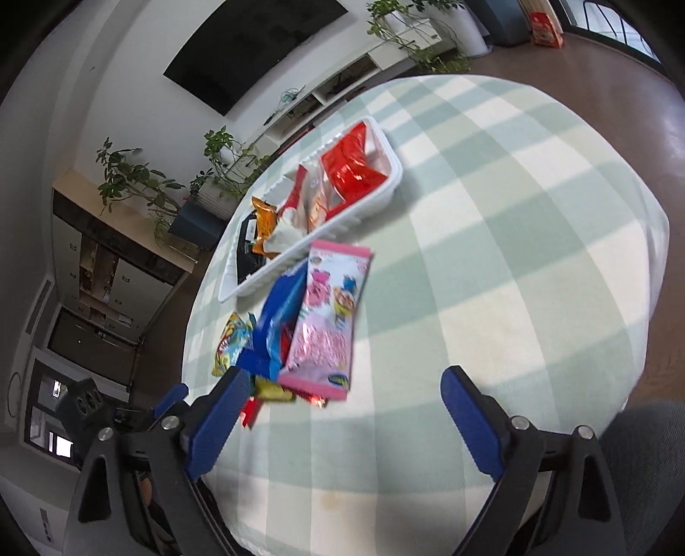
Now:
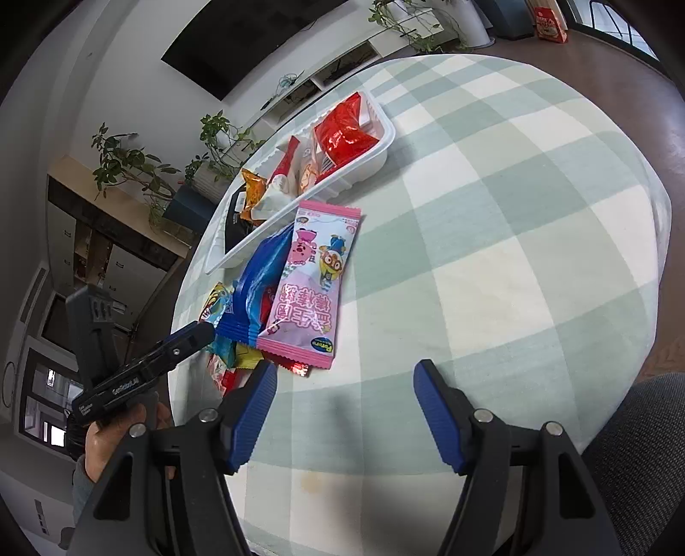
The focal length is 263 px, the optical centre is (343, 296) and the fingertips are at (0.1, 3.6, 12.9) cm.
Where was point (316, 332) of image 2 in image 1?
[333, 369]
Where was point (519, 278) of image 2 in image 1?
[517, 322]
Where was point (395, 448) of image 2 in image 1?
[408, 470]
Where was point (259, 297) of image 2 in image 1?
[278, 336]
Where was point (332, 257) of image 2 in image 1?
[345, 298]
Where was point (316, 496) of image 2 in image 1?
[334, 512]
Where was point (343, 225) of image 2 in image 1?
[354, 265]
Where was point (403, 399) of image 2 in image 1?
[413, 428]
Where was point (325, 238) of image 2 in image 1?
[338, 279]
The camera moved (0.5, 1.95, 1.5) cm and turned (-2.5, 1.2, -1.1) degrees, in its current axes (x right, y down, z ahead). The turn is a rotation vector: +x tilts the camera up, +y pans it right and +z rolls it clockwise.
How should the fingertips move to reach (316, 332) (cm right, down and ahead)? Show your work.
Match in image 1: (333, 369)
Lens distortion: small
Without the rotation = (333, 369) rotated by (2.5, -1.2, 1.1) degrees = (326, 357)
Shift in y = 357 - 332 = 25 px
Pixels from centre = 357 - 296 = 61 px
Depth = (focal length * move down - pixels from centre * move ahead) / shift = (263 * 1.95 - 61 * 1.5) / 25 = (512.85 - 91.5) / 25 = 421.35 / 25 = 16.9 cm
Right of the camera = (x - centre x) * depth / focal length = (316 - 343) * 16.9 / 263 = -1.7 cm
Down from the camera = (y - centre y) * depth / focal length = (332 - 296) * 16.9 / 263 = 2.3 cm
Offset = (right, down, depth) - fingertips = (-1.7, 2.3, 16.9) - (0.1, 3.6, 12.9) = (-1.8, -1.3, 4.0) cm
Would closing now pinch that exact spot? no
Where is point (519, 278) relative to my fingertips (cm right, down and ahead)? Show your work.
Match in image 1: (517, 322)
Lens distortion: too large to triangulate
Estimated depth ≈ 11.0 cm
Right of the camera ≈ 8.8 cm
Down from the camera ≈ -0.9 cm
Offset = (right, down, depth) - fingertips = (8.8, -0.9, 11.0) - (0.1, 3.6, 12.9) = (8.7, -4.5, -1.9) cm
Would closing now pinch that exact spot? no
